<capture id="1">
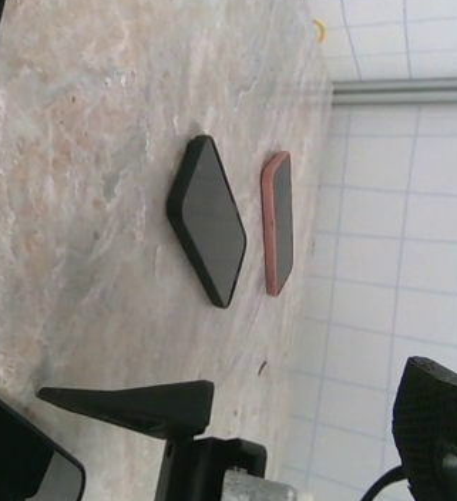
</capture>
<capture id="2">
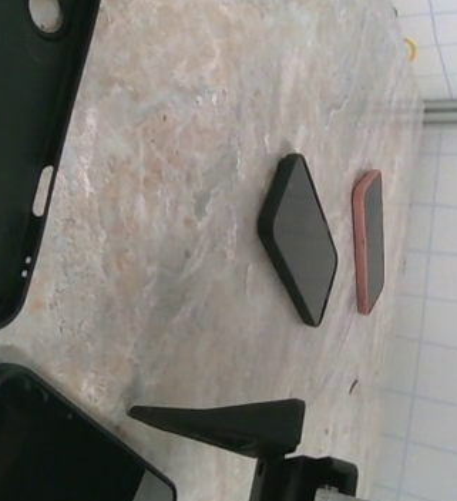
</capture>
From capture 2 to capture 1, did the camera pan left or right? right
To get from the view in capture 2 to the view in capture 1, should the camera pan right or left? right
